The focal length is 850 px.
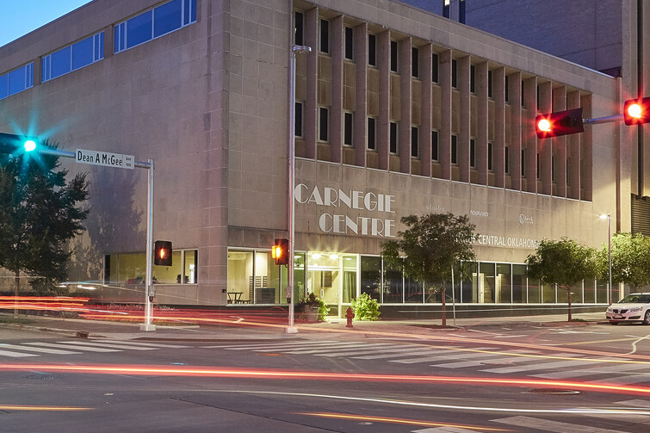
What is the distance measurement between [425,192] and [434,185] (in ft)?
3.06

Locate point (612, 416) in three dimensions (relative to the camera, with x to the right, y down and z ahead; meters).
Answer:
(4.11, 2.86, 11.89)

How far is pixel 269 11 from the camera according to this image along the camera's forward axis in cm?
4060

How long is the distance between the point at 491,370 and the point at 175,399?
8.00 m

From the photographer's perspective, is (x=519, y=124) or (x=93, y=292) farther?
(x=519, y=124)

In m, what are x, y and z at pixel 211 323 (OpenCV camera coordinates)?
(-4.71, 4.45, 35.97)

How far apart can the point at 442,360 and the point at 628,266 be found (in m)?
38.0

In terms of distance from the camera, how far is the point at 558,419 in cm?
1152

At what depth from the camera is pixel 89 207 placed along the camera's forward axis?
48.3 m

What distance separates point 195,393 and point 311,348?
11.2 m

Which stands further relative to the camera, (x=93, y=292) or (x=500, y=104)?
(x=500, y=104)

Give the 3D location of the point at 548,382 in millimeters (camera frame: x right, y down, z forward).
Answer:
(4341, 3228, 16213)

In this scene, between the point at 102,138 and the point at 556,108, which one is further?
the point at 556,108

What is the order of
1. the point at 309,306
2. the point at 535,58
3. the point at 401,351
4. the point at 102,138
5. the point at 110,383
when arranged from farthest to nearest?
1. the point at 535,58
2. the point at 102,138
3. the point at 309,306
4. the point at 401,351
5. the point at 110,383

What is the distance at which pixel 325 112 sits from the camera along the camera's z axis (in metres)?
44.1

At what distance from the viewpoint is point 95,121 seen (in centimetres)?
4787

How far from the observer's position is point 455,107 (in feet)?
169

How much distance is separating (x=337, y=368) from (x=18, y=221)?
29020mm

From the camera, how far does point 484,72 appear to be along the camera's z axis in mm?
52651

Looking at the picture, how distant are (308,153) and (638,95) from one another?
32606 millimetres

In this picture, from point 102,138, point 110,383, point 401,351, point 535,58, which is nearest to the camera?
point 110,383

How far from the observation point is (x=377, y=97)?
46.7 m

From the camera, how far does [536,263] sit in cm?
4893
